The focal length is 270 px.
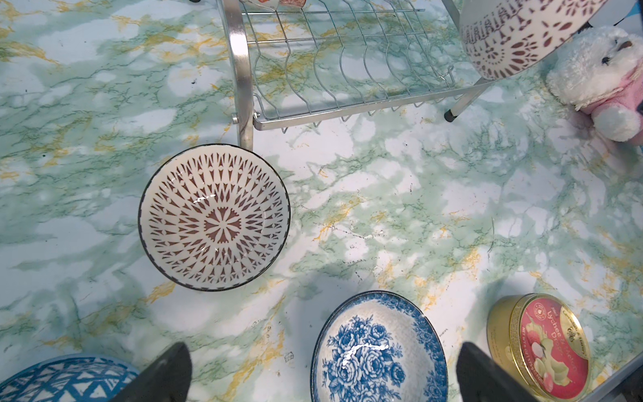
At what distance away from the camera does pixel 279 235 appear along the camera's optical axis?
237 mm

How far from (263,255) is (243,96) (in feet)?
0.404

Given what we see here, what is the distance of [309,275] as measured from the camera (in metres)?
0.285

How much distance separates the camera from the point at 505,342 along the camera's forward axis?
29.8 cm

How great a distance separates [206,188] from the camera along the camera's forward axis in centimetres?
25.9

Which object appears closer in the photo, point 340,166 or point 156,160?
point 156,160

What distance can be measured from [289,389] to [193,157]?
212 mm

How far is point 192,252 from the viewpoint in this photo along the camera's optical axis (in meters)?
0.240

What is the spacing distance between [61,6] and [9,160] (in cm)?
17.9

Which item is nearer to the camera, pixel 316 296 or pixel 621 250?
pixel 316 296

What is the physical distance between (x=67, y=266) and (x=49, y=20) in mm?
255

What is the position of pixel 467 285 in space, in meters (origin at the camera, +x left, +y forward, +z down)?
(-0.177, 0.335, 0.096)

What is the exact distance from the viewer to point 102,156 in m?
0.265

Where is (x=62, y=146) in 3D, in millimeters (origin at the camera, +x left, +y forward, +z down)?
(247, 257, -48)

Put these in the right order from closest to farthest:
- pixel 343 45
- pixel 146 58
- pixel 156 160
pixel 156 160
pixel 146 58
pixel 343 45

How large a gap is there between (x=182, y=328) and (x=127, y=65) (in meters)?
0.270

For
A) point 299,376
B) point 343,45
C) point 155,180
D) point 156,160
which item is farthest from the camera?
point 343,45

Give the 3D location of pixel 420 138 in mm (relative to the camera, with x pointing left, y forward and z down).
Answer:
(-139, 391, -84)

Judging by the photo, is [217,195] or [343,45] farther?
[343,45]

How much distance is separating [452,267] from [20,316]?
0.416m

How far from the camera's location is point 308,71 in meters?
0.371

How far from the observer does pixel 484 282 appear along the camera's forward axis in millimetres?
344

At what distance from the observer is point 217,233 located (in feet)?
0.847
